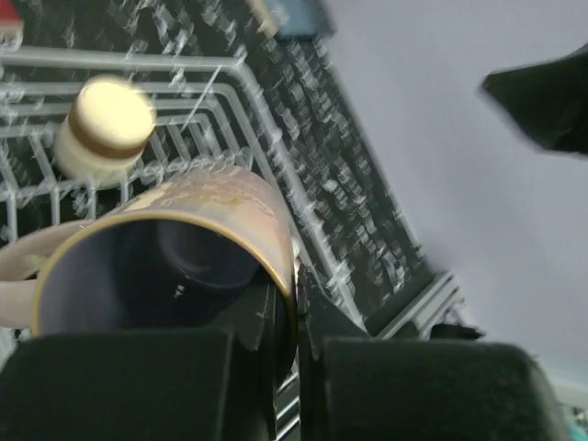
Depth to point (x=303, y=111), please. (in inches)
26 inches

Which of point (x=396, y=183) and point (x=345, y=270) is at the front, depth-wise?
point (x=345, y=270)

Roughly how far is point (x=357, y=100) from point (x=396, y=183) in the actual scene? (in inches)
8 inches

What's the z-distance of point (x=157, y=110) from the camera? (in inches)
18 inches

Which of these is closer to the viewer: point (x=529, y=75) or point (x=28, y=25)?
point (x=529, y=75)

